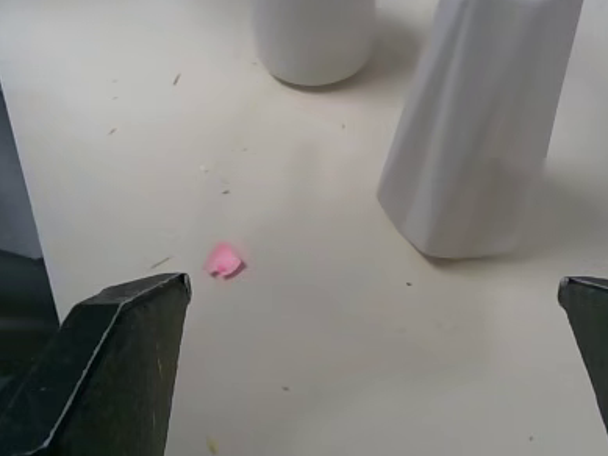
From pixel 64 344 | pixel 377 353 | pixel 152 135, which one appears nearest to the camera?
pixel 64 344

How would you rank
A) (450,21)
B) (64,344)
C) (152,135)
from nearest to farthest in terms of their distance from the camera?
(64,344), (450,21), (152,135)

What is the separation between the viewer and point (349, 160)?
13.47 inches

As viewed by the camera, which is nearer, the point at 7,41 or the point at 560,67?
the point at 560,67

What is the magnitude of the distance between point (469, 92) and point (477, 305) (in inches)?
4.31

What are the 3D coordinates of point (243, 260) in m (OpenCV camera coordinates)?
(-0.030, 0.016, 0.308)

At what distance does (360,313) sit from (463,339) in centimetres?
4.9

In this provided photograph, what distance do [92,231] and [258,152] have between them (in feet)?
0.32

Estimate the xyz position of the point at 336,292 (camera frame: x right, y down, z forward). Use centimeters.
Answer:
(1.6, 3.1, 29.7)

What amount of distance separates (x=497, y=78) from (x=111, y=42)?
270mm

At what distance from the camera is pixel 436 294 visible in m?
0.29

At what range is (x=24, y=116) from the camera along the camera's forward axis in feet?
1.20

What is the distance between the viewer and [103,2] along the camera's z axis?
1.383 ft

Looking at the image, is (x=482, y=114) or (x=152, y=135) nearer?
(x=482, y=114)

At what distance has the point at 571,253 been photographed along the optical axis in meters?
0.30

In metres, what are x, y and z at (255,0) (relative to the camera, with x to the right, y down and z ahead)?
(-0.027, -0.125, 0.341)

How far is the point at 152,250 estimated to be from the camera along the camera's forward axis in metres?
0.31

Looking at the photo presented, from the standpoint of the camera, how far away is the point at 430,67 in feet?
0.78

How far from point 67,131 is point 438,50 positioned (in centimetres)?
22.5

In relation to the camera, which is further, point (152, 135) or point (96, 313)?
point (152, 135)

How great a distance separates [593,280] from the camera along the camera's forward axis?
0.306ft

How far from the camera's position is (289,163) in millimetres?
342

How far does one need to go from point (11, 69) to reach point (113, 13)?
2.99 inches
